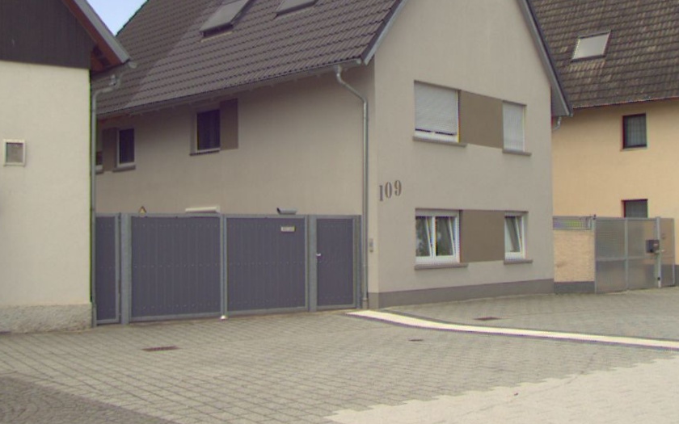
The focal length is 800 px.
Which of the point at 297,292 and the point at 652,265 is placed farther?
the point at 652,265

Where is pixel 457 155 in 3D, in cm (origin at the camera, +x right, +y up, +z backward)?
(250, 117, -1758)

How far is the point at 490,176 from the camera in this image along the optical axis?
1851cm

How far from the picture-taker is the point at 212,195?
61.4 feet

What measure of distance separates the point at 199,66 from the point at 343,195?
5.40m

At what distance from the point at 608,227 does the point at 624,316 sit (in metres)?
8.14

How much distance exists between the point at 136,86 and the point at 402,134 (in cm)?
799

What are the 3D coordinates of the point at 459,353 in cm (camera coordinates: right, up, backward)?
(140, -161, -960)

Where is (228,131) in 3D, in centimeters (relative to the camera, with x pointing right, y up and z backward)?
(-259, 180, -1846)

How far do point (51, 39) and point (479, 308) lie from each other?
9.09 meters

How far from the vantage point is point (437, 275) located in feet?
55.5

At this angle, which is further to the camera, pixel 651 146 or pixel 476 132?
pixel 651 146

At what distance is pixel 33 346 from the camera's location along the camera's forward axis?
33.1ft

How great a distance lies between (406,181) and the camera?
53.2 ft

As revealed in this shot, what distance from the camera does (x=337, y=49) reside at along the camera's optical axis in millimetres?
15521

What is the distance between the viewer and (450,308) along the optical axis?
15380 mm

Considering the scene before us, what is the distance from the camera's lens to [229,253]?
14.1 metres

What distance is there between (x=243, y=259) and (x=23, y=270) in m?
3.97

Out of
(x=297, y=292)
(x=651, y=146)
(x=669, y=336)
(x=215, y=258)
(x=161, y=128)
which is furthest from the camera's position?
(x=651, y=146)

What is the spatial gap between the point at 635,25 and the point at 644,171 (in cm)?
491

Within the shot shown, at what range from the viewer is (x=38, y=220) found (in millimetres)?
11880

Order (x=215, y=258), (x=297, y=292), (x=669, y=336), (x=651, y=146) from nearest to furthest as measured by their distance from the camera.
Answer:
(x=669, y=336) < (x=215, y=258) < (x=297, y=292) < (x=651, y=146)

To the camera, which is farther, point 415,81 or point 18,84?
point 415,81
